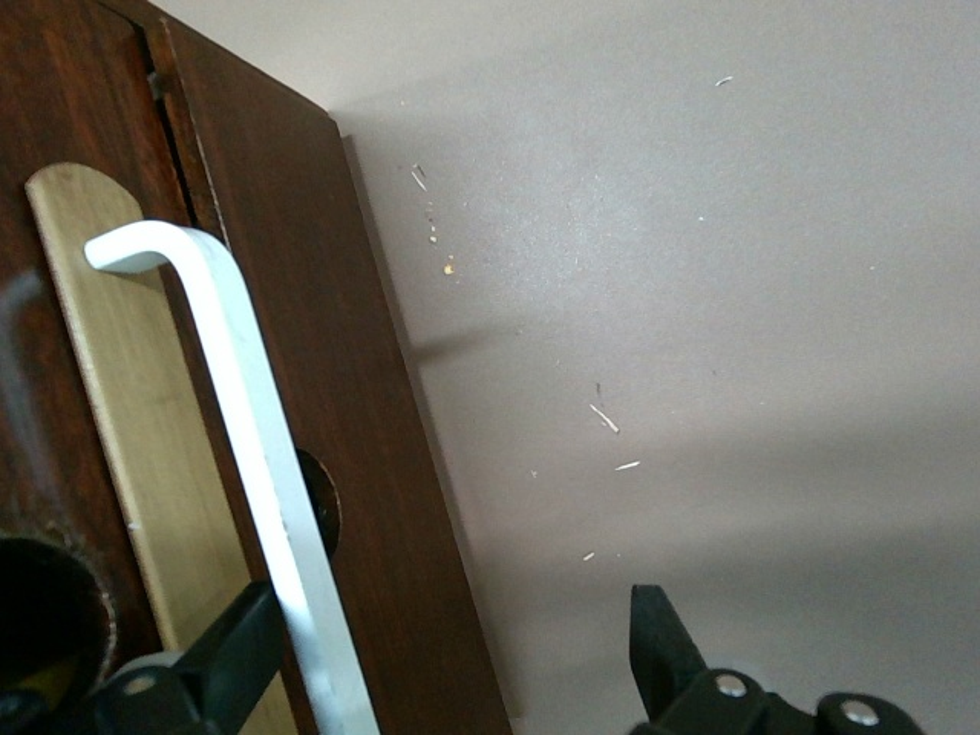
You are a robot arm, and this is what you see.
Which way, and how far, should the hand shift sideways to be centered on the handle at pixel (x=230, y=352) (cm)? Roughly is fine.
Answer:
5 left
